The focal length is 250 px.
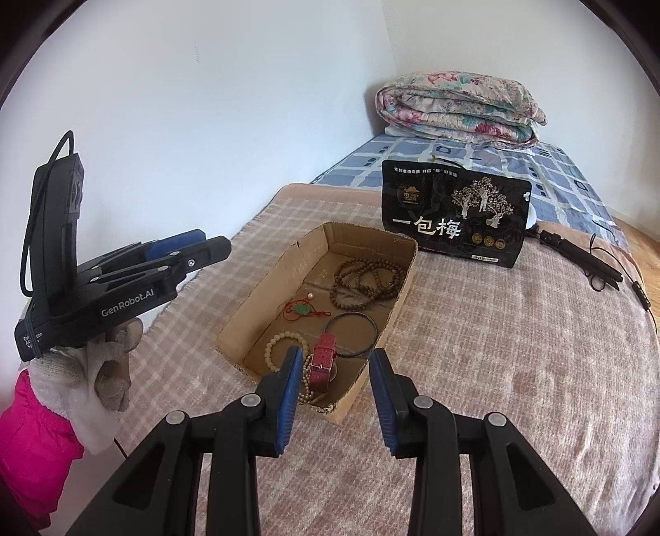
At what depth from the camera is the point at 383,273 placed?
0.386m

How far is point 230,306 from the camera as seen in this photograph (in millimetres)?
404

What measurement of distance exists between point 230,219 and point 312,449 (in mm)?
508

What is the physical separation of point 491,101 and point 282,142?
2.698 feet

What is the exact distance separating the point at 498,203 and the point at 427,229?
0.416 ft

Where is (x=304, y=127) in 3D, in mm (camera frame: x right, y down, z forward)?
(-84, -487, 661)

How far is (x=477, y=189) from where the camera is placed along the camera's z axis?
30.6 centimetres

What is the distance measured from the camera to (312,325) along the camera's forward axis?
0.346 metres

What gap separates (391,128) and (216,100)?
83.3 cm

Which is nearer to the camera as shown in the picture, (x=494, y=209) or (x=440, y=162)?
(x=494, y=209)

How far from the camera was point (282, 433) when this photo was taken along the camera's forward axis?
0.072 meters

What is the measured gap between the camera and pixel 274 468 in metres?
0.225

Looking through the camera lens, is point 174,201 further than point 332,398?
Yes

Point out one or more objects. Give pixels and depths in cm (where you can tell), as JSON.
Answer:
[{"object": "red watch strap", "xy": [324, 362], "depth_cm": 24.1}, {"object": "plaid blanket", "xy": [474, 330], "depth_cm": 29.3}, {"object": "cardboard box", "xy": [264, 306], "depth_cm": 34.6}, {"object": "black bag", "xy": [453, 214], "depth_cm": 35.1}, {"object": "long brown bead strand", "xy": [366, 282]}, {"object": "thin dark bangle", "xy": [351, 334]}]

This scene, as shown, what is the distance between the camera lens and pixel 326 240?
1.419 ft

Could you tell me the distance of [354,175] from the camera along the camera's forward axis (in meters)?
0.725

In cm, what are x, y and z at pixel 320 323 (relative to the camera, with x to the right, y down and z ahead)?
(-1.6, 5.0, 34.6)

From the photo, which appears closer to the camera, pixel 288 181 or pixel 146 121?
pixel 146 121
